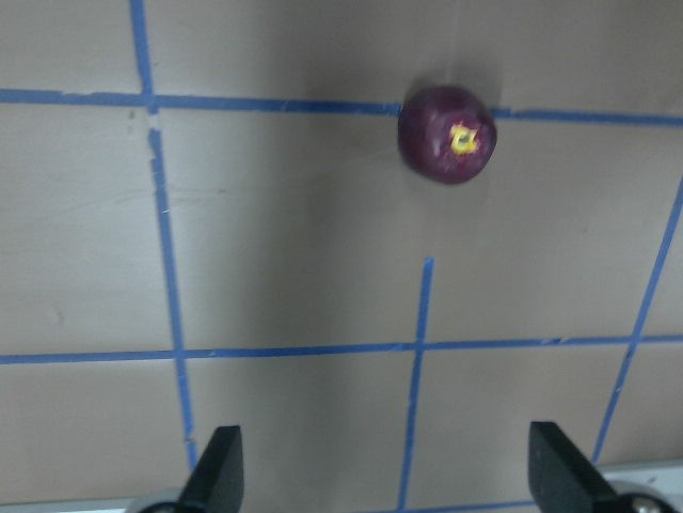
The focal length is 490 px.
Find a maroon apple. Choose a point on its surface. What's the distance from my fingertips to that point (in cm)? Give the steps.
Where the fingertips would meet: at (382, 436), depth ≈ 16.0 cm
Maroon apple: at (446, 128), depth ≈ 35.1 cm
Ahead = object depth − fingertip depth = 35.1 − 16.0 = 19.1 cm
Right of the fingertips ≈ 6.0 cm
Down from the fingertips ≈ -14.9 cm
Total distance = √(ahead² + right² + down²) = √(19.1² + 6.0² + (-14.9)²) = 25.0 cm
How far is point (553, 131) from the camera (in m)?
0.435
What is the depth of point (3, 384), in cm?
47.3
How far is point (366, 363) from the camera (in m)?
0.514
